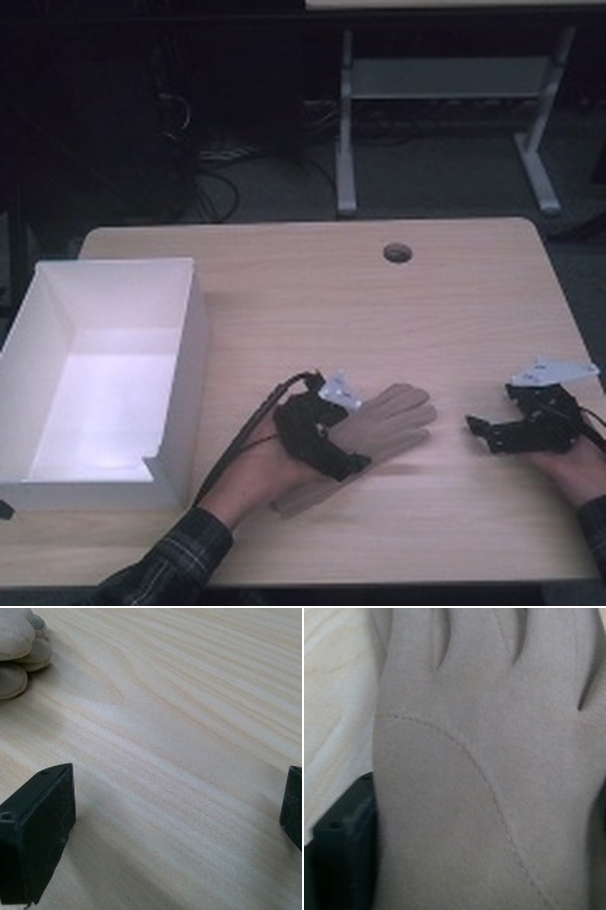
Q: What's the z-distance of pixel (412, 829) from the camera? (Unit: mm) Format: JSON
A: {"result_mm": 80}
Q: Report the point-to-point distance between the glove at (494, 792) and pixel (306, 646). (Unit: mm) Format: JSON
A: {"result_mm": 101}
Q: How much farther away does pixel (306, 646) sit than pixel (602, 767)? (Unit: mm) Format: JSON
A: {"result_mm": 40}
Q: How much distance separates the camera from pixel (411, 782)? (Unit: mm) Format: JSON
A: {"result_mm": 86}
